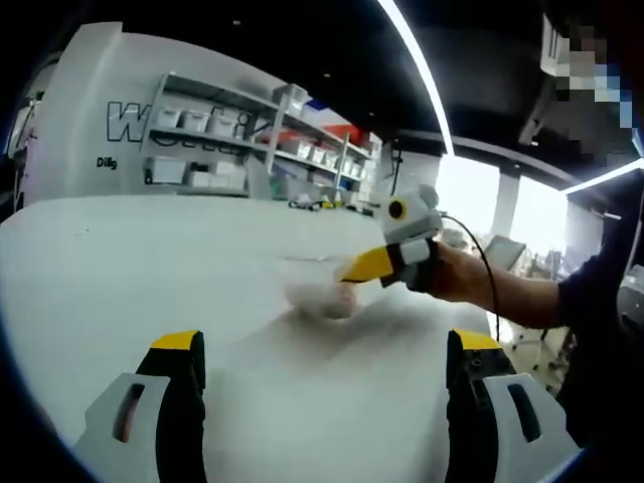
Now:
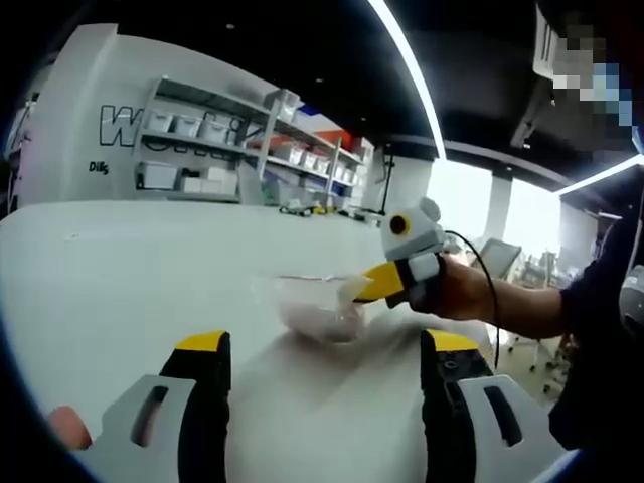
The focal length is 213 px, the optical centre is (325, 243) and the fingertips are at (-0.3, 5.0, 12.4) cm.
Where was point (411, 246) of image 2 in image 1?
[407, 230]
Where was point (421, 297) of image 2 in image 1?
[413, 279]
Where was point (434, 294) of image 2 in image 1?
[426, 276]
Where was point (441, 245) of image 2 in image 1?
[436, 231]
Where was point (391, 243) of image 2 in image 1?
[390, 226]
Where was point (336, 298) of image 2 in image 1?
[332, 278]
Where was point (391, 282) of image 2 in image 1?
[383, 264]
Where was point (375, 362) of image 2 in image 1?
[372, 341]
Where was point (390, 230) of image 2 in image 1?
[389, 215]
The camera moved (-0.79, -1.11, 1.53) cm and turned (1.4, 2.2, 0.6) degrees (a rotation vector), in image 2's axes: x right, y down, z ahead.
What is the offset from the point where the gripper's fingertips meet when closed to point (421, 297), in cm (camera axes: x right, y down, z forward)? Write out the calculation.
In image 1: (413, 279)
Lens distortion: too large to triangulate
Depth by eye ≈ 22.8 cm
Right of the camera ≈ 11.3 cm
Down from the camera ≈ 6.4 cm
From the fingertips = (right, down, depth) - fingertips = (11.3, 6.4, 22.8) - (-0.3, 5.0, 12.4) = (11.6, 1.4, 10.4) cm
Is that point where the fingertips would close? no
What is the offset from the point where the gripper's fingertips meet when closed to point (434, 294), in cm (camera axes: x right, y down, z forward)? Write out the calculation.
In image 1: (426, 276)
Lens distortion: too large to triangulate
Depth by eye ≈ 23.3 cm
Right of the camera ≈ 13.4 cm
Down from the camera ≈ 6.3 cm
From the fingertips = (right, down, depth) - fingertips = (13.4, 6.3, 23.3) - (-0.3, 5.0, 12.4) = (13.7, 1.3, 10.9) cm
Is that point where the fingertips would close? no
